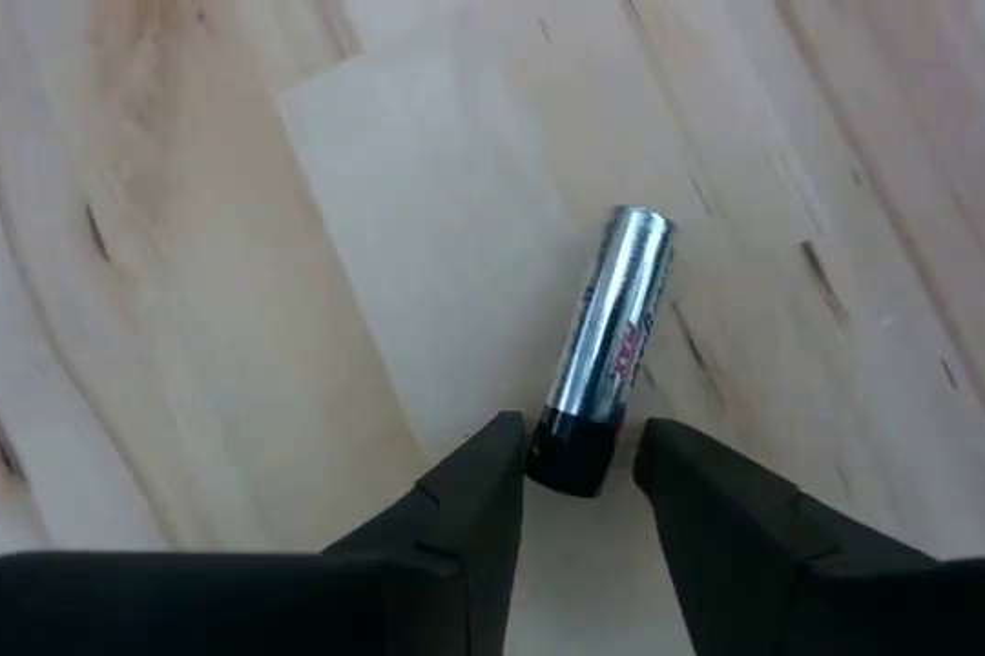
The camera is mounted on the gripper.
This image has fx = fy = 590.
With depth held fixed, what translation aligns the gripper with the silver battery (cm)? Use a full sentence. Getting the TCP in line with the silver battery takes 0.1 centimeters right and 2.1 centimeters up.
